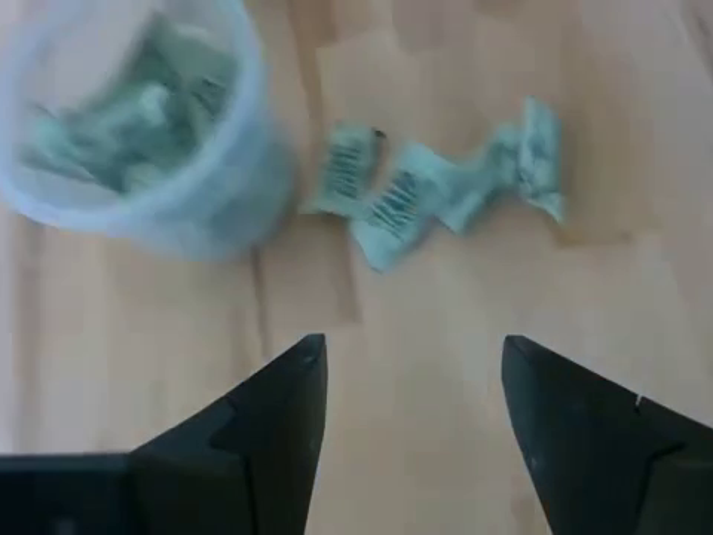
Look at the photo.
1. Depth estimate for the surface at <609, 247>, please. No need to be exact.
20 cm
2. Which one's nearer, the surface at <91, 422> or the surface at <547, 379>?
The surface at <547, 379>
3. Depth estimate for the surface at <260, 281>, please. No need to be exact.
23 cm
